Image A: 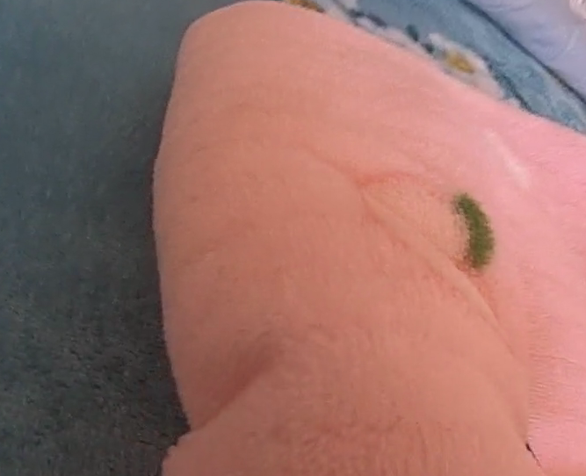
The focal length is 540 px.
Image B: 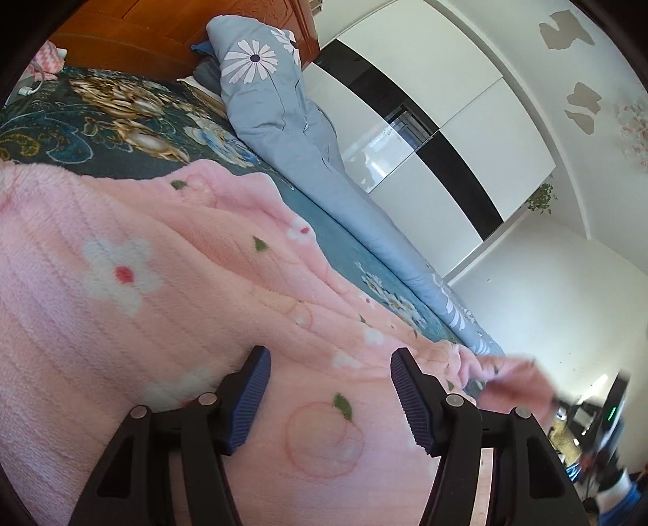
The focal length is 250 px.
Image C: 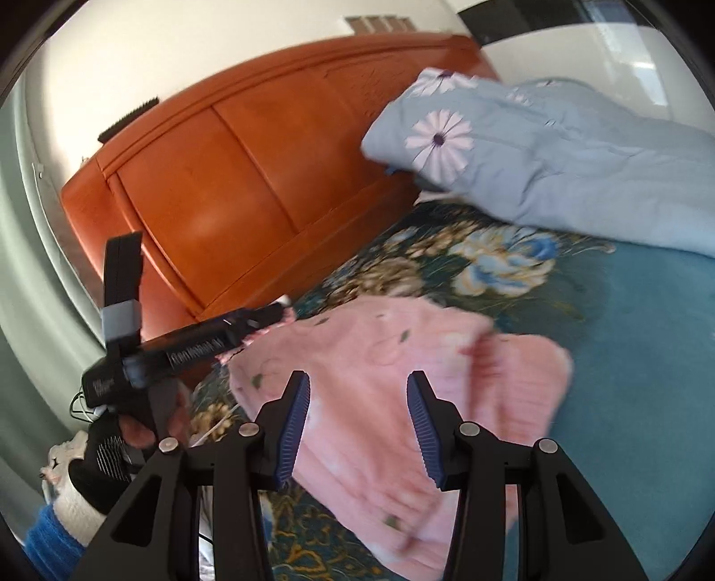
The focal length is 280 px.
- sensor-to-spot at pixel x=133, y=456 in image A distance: 13 cm
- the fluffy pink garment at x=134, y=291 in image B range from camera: 8 cm
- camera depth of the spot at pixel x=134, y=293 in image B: 8 cm
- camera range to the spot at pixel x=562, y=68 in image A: 49 cm
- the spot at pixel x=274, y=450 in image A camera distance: 7 cm
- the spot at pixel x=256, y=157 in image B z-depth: 47 cm
